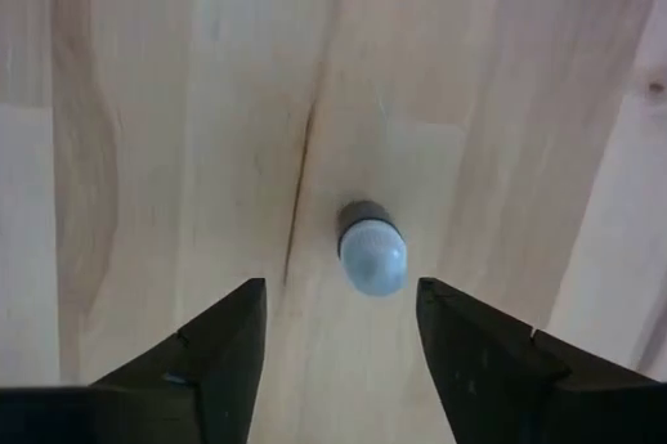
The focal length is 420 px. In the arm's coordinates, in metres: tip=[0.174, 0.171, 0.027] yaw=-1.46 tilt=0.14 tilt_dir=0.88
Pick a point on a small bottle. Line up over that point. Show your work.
Small bottle: pixel (371, 243)
Where the gripper would land: (351, 259)
Gap right in the picture ≈ 0.005 m
Gap up in the picture ≈ 0.017 m
Picture right, in the arm's axes = (cos(yaw), sin(yaw)) = (cos(-1.46), sin(-1.46)) = (0.111, -0.994)
Picture up, in the arm's axes = (-sin(yaw), cos(yaw)) = (0.994, 0.111)
Move = gap right · picture right + gap up · picture up = 0.005 · (0.111, -0.994) + 0.017 · (0.994, 0.111) = (0.017, -0.003) m
Target = tip + move = (0.174, 0.171) + (0.017, -0.003) = (0.191, 0.168) m
Distance to move = √(0.017² + (-0.003)²) = 0.017 m
Lined up already (within 0.02 m)? 0.017 < 0.02, so yes
